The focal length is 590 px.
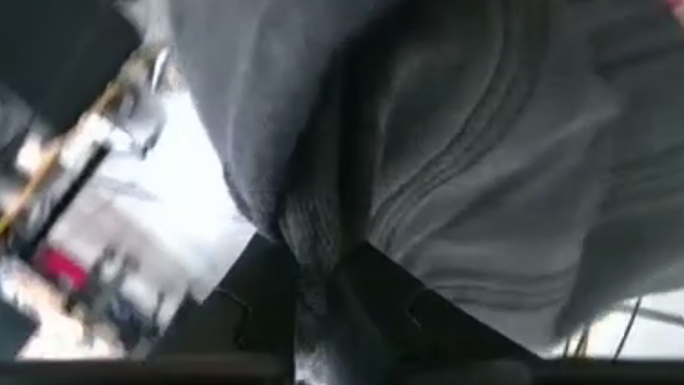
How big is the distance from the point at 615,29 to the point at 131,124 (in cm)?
311.8

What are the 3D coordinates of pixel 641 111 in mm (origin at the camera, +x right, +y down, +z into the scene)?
(74, -21, 159)

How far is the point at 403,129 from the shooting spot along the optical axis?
0.374 ft

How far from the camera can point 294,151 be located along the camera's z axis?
0.10 metres

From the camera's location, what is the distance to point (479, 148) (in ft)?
0.42

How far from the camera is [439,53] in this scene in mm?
116

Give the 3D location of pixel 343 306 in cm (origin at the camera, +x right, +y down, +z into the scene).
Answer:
(0.0, 1.5, 8.1)

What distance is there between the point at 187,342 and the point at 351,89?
0.192ft

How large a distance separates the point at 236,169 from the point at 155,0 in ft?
7.42

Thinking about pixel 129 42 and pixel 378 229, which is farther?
pixel 129 42

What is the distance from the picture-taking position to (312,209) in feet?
0.32

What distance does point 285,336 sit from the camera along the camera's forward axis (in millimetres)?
67

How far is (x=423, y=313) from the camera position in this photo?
0.07m

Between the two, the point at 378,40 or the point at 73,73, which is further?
the point at 73,73

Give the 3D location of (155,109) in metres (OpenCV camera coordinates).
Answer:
(-0.925, -0.406, 2.795)

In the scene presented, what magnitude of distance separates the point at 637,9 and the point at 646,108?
0.081 feet

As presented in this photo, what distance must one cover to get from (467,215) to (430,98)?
0.098ft

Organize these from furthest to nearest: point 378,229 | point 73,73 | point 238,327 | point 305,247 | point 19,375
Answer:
point 73,73
point 378,229
point 305,247
point 238,327
point 19,375

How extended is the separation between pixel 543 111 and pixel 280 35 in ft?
0.23

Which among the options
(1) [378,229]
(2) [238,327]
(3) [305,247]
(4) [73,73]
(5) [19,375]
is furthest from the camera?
(4) [73,73]

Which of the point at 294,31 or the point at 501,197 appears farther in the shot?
the point at 501,197

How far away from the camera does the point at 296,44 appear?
0.311ft

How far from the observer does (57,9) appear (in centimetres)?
200.4
